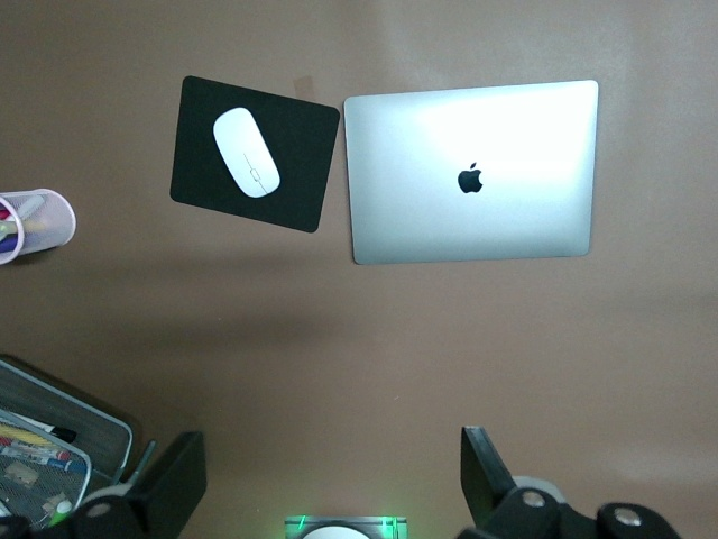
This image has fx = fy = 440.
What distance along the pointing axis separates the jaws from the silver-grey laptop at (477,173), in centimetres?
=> about 39.3 cm
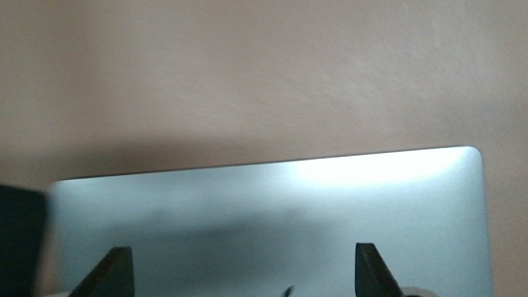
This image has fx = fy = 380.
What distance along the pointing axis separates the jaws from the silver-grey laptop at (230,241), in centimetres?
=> about 9.6 cm
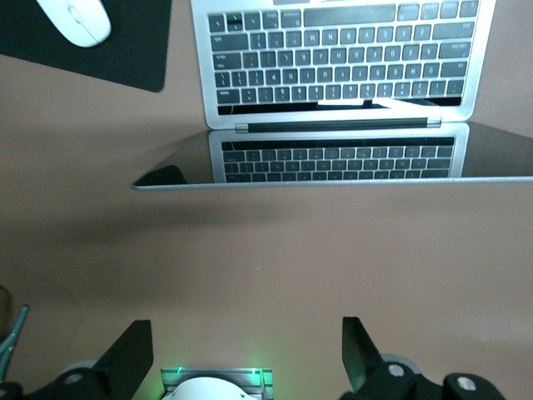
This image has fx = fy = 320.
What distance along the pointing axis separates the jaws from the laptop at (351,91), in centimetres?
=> about 20.8 cm
